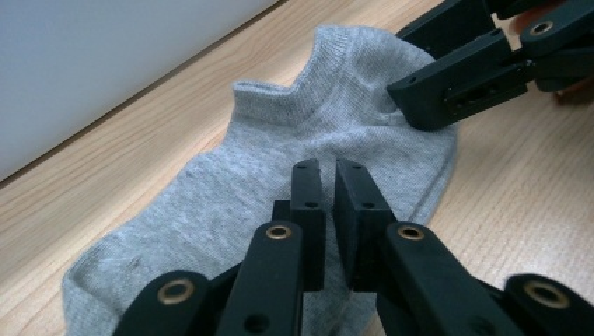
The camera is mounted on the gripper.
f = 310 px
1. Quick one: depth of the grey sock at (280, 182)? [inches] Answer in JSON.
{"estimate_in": 4.0}
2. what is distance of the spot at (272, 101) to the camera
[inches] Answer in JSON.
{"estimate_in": 3.9}
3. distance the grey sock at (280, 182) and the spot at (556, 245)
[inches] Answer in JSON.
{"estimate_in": 3.8}
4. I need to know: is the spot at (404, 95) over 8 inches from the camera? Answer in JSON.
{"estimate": false}
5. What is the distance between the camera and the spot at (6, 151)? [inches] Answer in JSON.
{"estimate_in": 4.8}
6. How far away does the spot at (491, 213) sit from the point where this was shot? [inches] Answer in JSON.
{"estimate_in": 4.3}
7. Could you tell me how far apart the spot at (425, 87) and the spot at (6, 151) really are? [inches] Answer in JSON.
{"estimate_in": 6.4}
